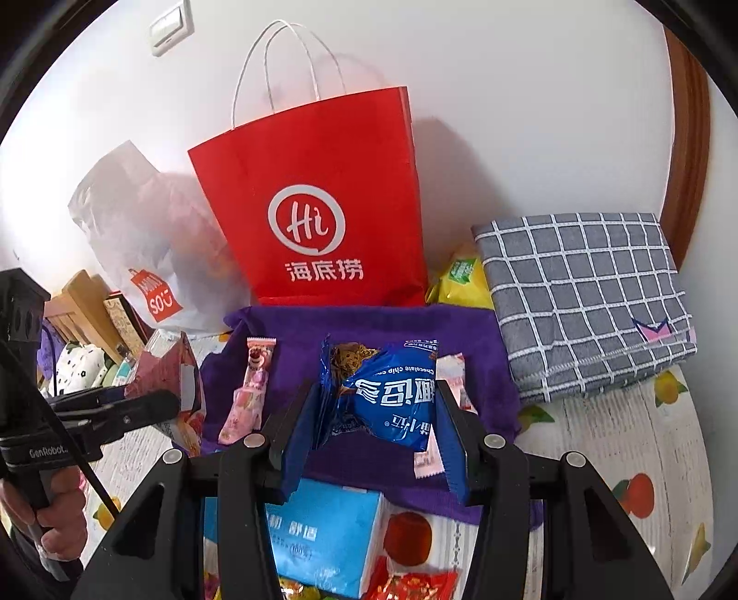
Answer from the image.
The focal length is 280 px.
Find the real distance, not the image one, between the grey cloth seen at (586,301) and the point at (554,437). 16.8 cm
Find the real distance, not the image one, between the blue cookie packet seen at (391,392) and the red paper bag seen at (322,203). 21.0 cm
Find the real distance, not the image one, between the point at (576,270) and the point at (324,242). 30.9 cm
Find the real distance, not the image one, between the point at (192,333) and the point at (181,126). 34.7 cm
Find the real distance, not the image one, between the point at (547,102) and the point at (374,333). 39.0 cm
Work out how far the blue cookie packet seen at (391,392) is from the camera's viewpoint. 10.5 cm
